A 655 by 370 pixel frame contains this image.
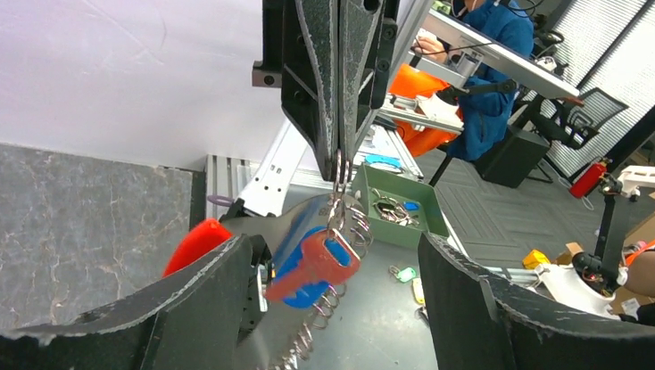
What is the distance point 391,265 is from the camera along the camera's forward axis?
0.776 metres

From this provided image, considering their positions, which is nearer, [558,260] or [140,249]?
[140,249]

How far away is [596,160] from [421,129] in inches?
120.51

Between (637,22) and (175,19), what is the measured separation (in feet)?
14.325

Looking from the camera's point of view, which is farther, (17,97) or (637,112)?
(637,112)

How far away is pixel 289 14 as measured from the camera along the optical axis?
7.72 inches

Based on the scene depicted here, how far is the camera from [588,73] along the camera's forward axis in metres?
3.774

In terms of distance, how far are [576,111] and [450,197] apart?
1805mm

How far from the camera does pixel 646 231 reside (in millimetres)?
2868

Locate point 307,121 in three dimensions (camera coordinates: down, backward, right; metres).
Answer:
(-0.033, -0.202, -0.010)

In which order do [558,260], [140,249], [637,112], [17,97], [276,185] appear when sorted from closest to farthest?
[276,185], [140,249], [17,97], [558,260], [637,112]

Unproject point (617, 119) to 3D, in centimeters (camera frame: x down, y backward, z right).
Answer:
(-61.9, -350.6, 271.0)

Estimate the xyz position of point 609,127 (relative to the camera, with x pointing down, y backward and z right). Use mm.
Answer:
(-550, -3554, 2669)

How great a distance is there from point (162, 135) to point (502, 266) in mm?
2123

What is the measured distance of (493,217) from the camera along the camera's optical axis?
2.680 metres

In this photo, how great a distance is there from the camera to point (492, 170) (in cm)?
306.2

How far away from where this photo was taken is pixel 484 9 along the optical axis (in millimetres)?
1503

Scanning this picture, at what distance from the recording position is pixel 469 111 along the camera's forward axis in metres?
1.511

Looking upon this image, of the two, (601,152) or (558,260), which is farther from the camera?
(601,152)

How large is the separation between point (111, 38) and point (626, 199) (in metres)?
1.069

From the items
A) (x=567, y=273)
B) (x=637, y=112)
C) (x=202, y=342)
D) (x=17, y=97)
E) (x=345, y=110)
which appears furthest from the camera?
(x=637, y=112)

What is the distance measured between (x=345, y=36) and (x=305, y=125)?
5.1 centimetres

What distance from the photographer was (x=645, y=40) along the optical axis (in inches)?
133.72
